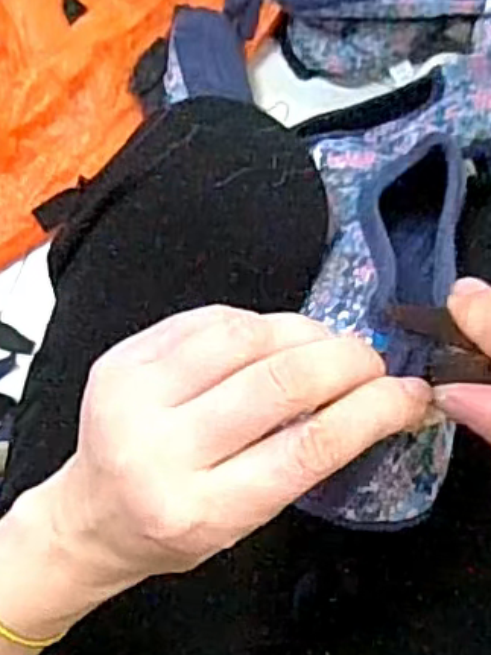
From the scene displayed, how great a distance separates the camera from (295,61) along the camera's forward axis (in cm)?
88.1

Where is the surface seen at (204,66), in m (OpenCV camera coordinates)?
(-0.040, -0.240, 0.834)

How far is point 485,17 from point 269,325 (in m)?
0.647

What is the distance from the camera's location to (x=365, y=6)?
826mm

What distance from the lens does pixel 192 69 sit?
82.3cm

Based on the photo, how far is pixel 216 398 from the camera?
23.4cm

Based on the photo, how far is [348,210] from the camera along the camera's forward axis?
394mm

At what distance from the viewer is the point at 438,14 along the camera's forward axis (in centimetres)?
81.3

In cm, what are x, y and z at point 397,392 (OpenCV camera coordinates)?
(4.3, 2.0, 24.7)

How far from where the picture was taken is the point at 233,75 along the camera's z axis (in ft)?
2.786

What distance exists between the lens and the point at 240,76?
0.853 meters

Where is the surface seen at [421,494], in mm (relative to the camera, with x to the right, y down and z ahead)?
(62, 60, 302)

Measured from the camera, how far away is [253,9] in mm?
875

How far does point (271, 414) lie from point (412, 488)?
3.46 inches

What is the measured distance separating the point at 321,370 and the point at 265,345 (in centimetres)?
1.7
